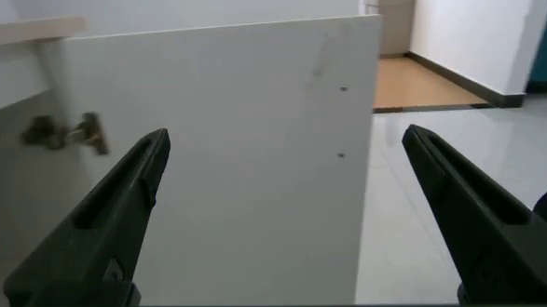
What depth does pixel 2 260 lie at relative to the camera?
467 mm

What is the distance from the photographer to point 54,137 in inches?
15.27

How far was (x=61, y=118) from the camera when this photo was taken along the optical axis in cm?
38.0

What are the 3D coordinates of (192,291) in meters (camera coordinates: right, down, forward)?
(-0.142, 0.243, 0.529)

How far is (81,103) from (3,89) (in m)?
0.074

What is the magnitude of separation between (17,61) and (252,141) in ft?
0.945

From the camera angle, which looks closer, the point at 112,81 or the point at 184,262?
the point at 112,81

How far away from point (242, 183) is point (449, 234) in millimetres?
369

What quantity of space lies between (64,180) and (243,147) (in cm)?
24.8

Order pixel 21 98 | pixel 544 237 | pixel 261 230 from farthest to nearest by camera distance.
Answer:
pixel 261 230 → pixel 21 98 → pixel 544 237

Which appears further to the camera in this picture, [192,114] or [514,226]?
[192,114]

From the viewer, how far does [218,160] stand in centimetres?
43.5

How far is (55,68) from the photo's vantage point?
0.357 m

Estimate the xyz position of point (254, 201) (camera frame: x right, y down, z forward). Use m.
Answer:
(-0.029, 0.074, 0.470)

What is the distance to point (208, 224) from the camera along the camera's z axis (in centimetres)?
47.7

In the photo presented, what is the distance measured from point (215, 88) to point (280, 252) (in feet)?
0.975

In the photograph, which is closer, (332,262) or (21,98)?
(21,98)

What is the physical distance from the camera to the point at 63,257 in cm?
7.1

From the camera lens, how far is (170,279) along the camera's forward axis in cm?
51.1

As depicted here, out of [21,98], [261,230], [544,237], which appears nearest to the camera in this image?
[544,237]

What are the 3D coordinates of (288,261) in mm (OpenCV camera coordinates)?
(26, 190, 534)

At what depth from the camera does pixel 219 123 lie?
0.413 meters

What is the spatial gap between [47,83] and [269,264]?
42.0 cm
